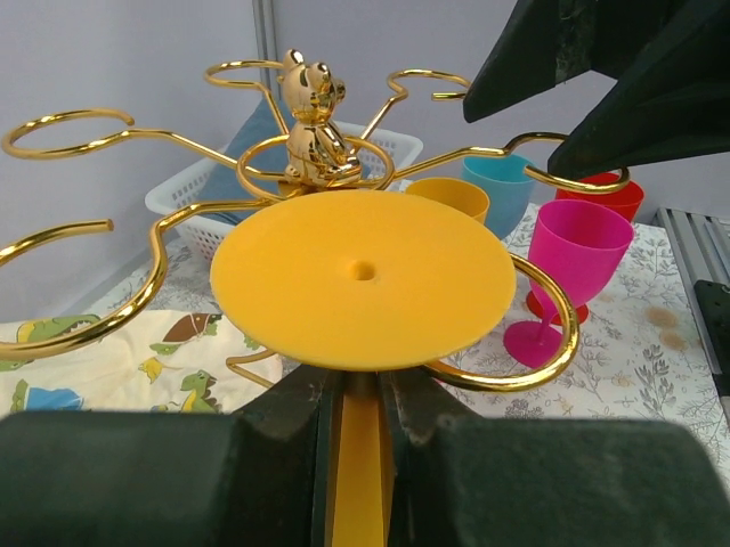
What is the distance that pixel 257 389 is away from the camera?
0.39m

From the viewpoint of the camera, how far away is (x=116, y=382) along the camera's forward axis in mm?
390

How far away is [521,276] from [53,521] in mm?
618

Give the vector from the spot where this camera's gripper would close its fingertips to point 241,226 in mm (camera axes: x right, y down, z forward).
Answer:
(-30, -33, -31)

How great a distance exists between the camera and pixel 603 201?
48.2 centimetres

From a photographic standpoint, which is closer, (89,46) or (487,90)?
(487,90)

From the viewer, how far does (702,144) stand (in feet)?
0.57

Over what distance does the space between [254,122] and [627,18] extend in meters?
0.53

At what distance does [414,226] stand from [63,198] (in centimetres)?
53.6

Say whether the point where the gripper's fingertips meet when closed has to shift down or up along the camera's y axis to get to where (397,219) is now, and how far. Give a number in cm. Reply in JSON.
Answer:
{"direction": "up", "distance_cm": 3.6}

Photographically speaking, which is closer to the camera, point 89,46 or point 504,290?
point 504,290

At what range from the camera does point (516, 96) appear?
9.18 inches

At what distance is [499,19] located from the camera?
0.68 m

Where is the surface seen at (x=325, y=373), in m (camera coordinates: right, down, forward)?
(-0.009, 0.021, 0.100)

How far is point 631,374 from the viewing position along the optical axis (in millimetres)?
474

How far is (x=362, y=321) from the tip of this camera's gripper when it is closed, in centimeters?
6.0

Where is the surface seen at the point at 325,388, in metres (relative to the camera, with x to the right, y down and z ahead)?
(-0.009, 0.022, 0.092)

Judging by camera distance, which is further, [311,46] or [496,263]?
[311,46]

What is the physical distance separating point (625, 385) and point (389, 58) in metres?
0.62

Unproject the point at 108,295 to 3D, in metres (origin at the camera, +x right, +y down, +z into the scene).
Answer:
(-0.323, 0.020, 0.548)

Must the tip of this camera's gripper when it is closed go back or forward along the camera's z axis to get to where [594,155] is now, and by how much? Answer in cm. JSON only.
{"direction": "forward", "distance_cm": 2.3}

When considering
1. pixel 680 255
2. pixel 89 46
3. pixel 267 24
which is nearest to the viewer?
pixel 89 46

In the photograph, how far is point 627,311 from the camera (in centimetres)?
55.1

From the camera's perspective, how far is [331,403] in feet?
0.28

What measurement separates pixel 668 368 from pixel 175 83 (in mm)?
729

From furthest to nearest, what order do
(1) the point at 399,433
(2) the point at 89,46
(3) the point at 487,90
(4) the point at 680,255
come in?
(4) the point at 680,255 > (2) the point at 89,46 > (3) the point at 487,90 > (1) the point at 399,433

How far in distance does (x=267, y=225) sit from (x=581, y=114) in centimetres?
74.6
